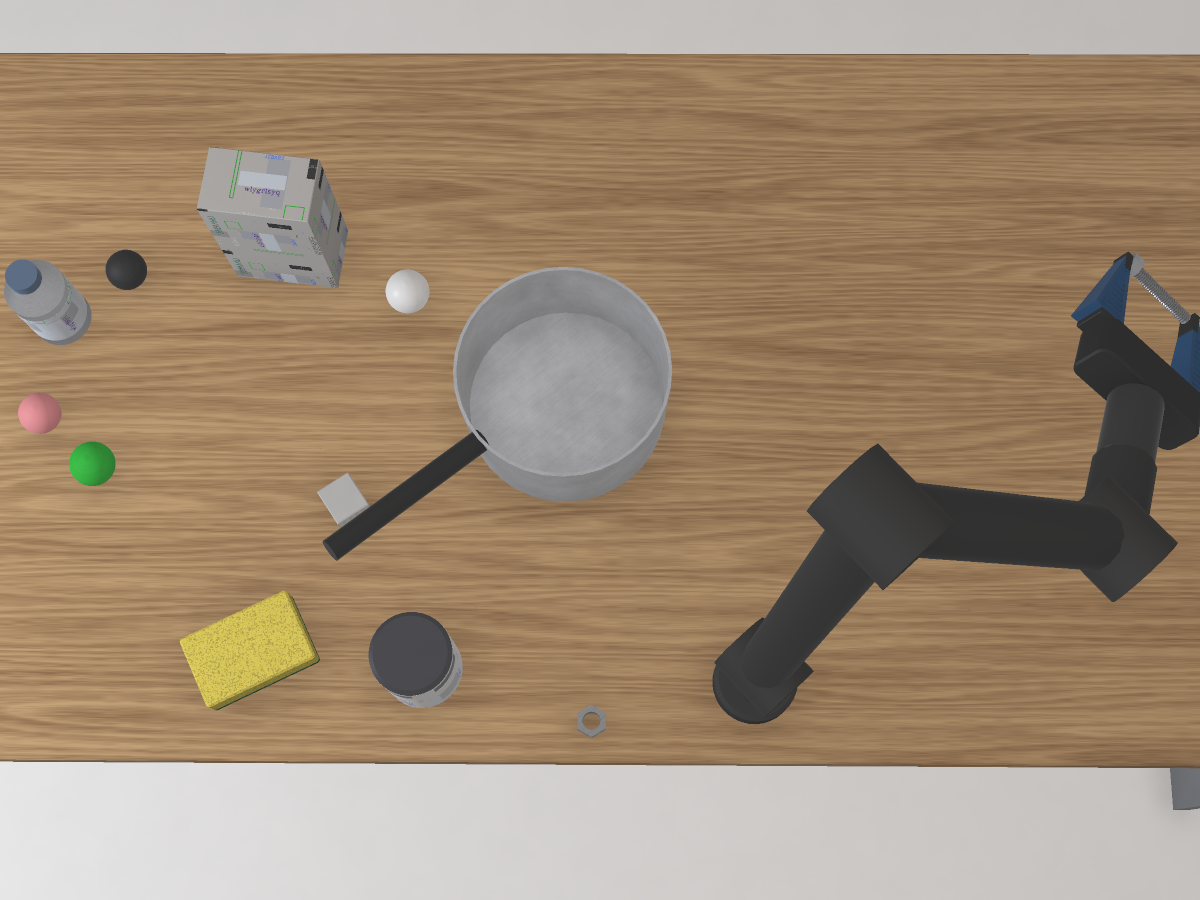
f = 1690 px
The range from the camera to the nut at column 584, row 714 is 1.6 metres.
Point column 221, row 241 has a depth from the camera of 1.6 metres.
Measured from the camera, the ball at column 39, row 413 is 1.6 metres away.
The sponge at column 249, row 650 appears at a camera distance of 1.6 metres.
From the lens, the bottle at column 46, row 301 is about 1.6 metres away.
